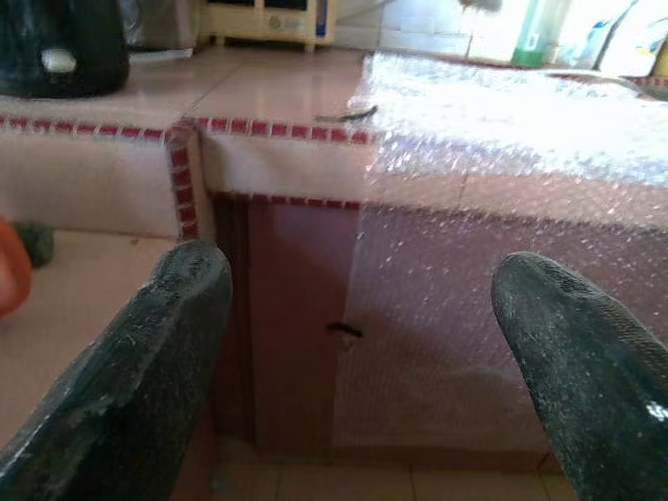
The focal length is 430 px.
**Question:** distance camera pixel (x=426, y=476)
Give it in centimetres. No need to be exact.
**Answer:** About 87 cm

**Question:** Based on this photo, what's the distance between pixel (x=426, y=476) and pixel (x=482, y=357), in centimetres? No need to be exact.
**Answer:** About 40 cm

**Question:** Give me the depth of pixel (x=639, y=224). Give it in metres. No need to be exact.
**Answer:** About 0.44 m

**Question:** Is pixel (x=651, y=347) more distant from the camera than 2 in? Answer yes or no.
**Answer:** Yes

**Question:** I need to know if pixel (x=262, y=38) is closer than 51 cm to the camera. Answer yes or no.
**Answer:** No

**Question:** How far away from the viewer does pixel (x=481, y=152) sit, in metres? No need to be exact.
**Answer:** About 0.41 m

